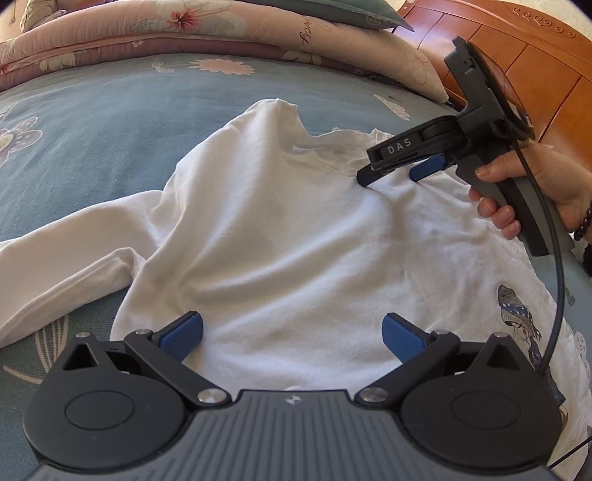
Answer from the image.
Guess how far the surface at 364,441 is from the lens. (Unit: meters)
0.045 m.
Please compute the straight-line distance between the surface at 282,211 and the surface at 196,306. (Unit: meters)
0.103 m.
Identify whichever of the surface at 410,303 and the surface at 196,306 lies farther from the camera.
The surface at 410,303.
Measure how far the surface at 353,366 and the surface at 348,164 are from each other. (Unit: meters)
0.222 m.
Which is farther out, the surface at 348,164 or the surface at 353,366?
The surface at 348,164.
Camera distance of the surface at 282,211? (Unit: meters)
0.216 m.
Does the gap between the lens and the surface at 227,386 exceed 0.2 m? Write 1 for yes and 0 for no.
0
